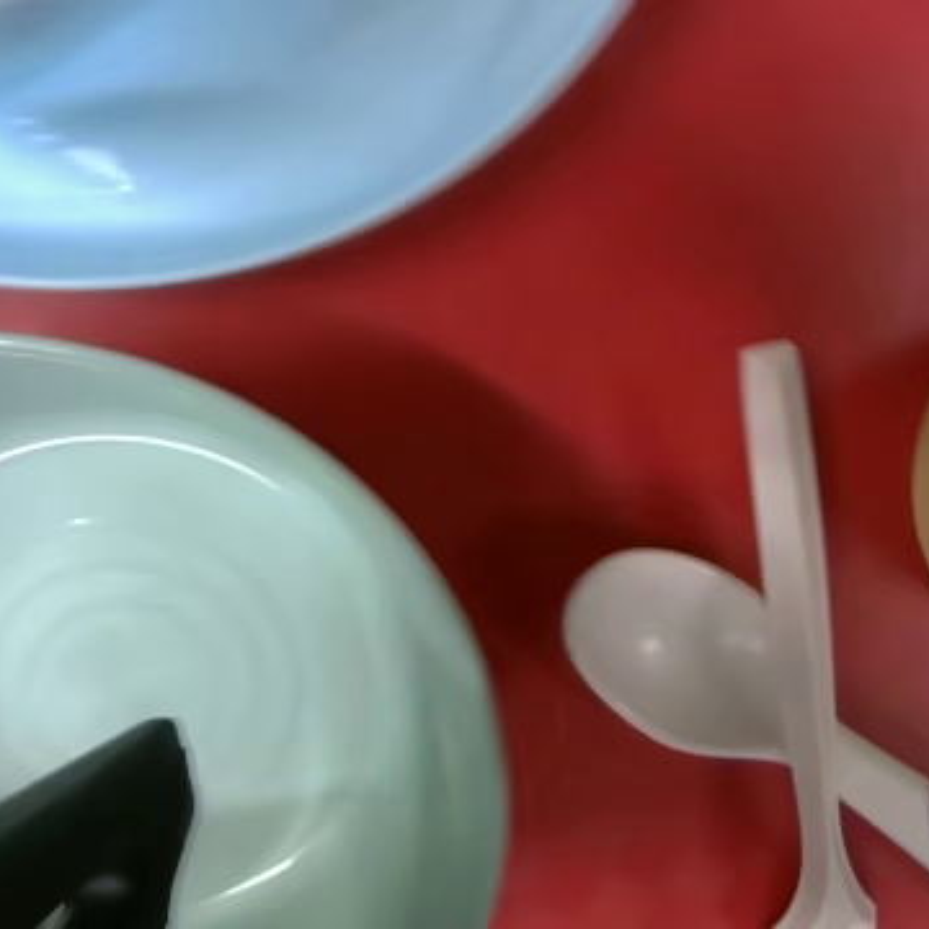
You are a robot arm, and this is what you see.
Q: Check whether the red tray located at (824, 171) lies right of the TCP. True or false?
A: True.
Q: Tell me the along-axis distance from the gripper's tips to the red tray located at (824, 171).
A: 8.8 centimeters.
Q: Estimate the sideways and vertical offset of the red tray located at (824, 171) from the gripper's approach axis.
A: Right by 4.6 centimeters / up by 5.4 centimeters.
